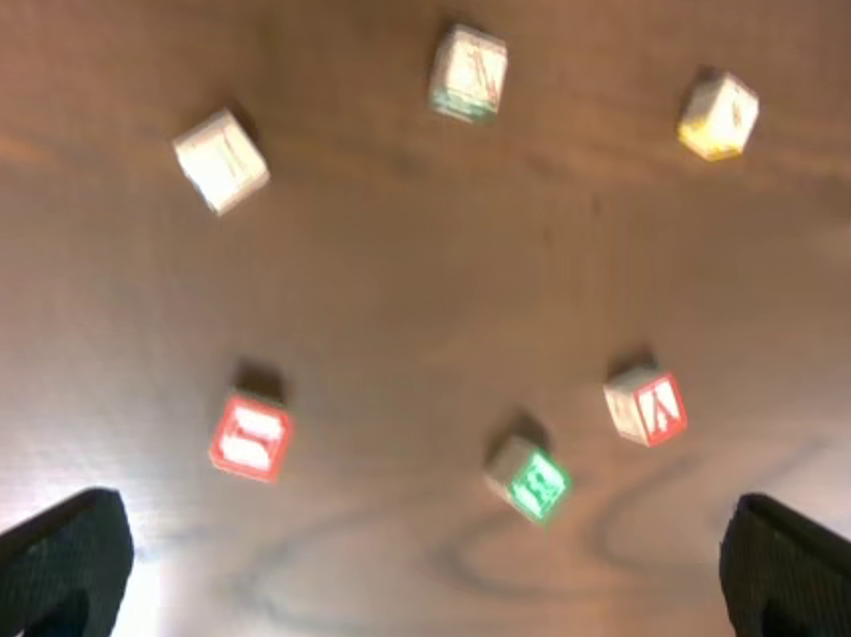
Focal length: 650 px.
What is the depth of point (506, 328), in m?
0.38
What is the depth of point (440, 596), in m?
0.37
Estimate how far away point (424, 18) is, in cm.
35.4
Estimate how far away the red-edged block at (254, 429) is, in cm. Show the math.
Actual size ≈ 3.5 cm
Opposite edges: (240, 473), (264, 401)
Size in the image = sqrt((264 - 240)^2 + (473 - 401)^2) = 76 px
Depth = focal length * actual size / size in the image = 650 * 3.5 / 76 = 29.9 cm
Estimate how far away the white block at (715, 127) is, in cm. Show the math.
Actual size ≈ 4.8 cm
Opposite edges: (702, 157), (736, 80)
Size in the image = sqrt((736 - 702)^2 + (157 - 80)^2) = 84 px
Depth = focal length * actual size / size in the image = 650 * 4.8 / 84 = 37.1 cm
